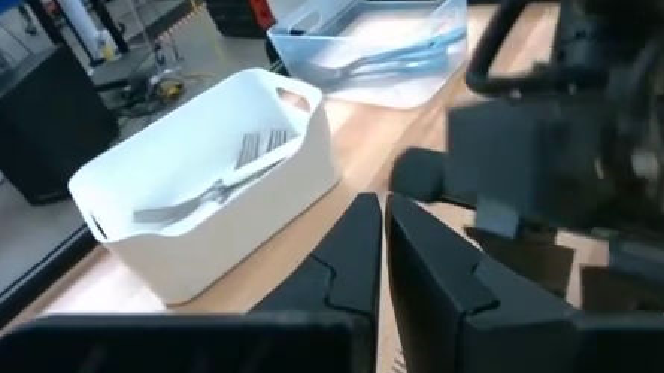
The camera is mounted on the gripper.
I'm wondering whether the white bin at column 179, row 154 is less wide than 43 cm. Return a boolean.
true
